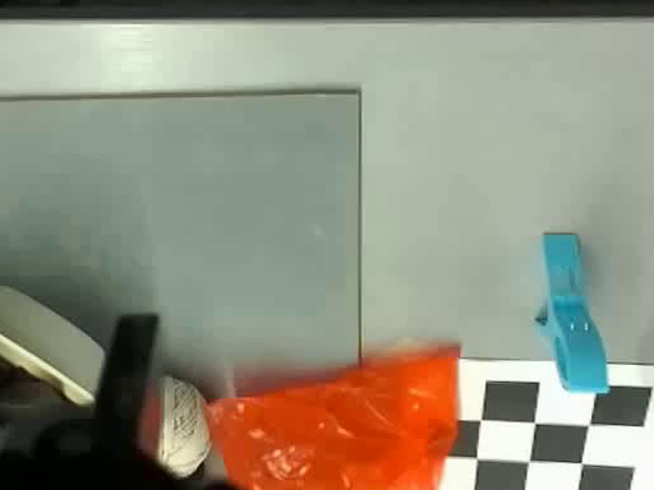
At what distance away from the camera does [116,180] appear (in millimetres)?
665

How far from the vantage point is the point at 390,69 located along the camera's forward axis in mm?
616

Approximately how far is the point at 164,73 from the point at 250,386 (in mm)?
267

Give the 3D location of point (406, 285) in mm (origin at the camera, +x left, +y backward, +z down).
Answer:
(-57, -694, 29)

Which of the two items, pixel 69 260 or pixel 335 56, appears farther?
pixel 69 260

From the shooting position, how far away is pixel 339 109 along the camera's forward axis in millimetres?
632

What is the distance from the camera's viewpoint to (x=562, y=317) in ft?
2.11

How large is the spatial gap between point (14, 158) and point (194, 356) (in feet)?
0.69

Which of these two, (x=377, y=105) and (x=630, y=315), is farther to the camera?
(x=630, y=315)

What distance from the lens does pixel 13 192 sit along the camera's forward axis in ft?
2.21

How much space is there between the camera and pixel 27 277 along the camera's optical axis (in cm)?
71.0

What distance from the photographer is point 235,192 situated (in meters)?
0.67

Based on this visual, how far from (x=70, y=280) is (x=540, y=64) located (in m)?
0.38

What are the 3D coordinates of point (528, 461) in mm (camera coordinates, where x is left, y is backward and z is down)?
(-158, -770, 172)

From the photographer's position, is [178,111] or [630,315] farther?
[630,315]

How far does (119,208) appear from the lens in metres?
0.68

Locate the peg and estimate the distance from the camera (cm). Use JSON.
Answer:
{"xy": [575, 320], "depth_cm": 63.7}

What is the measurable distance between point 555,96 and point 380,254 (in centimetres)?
16.2
